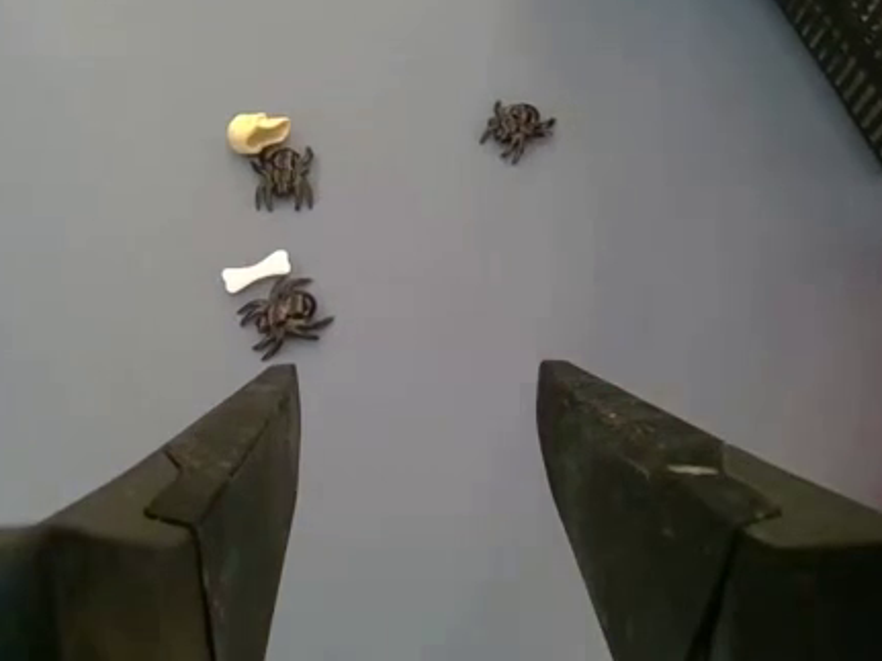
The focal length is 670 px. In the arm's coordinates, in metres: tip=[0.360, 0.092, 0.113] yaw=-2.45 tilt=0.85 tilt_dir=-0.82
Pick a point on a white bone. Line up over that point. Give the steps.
White bone: at (258, 273)
Going straight down, the gripper lands at: (410, 518)
Offset right in the image ≈ -0.052 m
Offset up in the image ≈ 0.086 m
Image right, in the arm's axes = (cos(yaw), sin(yaw)) = (cos(-2.45), sin(-2.45)) = (-0.770, -0.638)
Image up, in the arm's axes = (-sin(yaw), cos(yaw)) = (0.638, -0.770)
Move = offset right * image right + offset up * image up = -0.052 * (-0.770, -0.638) + 0.086 * (0.638, -0.770) = (0.095, -0.033) m
Target = tip + move = (0.360, 0.092) + (0.095, -0.033) = (0.455, 0.059) m
Distance to move = sqrt(0.095^2 + (-0.033)^2) = 0.101 m
Lined up already (within 0.02 m)? 0.101 >= 0.02, so no
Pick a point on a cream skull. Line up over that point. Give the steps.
Cream skull: at (256, 129)
Going straight down, the gripper lands at: (410, 518)
Offset right in the image ≈ -0.055 m
Offset up in the image ≈ 0.144 m
Image right, in the arm's axes = (cos(yaw), sin(yaw)) = (cos(-2.45), sin(-2.45)) = (-0.770, -0.638)
Image up, in the arm's axes = (-sin(yaw), cos(yaw)) = (0.638, -0.770)
Move = offset right * image right + offset up * image up = -0.055 * (-0.770, -0.638) + 0.144 * (0.638, -0.770) = (0.134, -0.076) m
Target = tip + move = (0.360, 0.092) + (0.134, -0.076) = (0.494, 0.016) m
Distance to move = sqrt(0.134^2 + (-0.076)^2) = 0.154 m
Lined up already (within 0.02 m)? 0.154 >= 0.02, so no
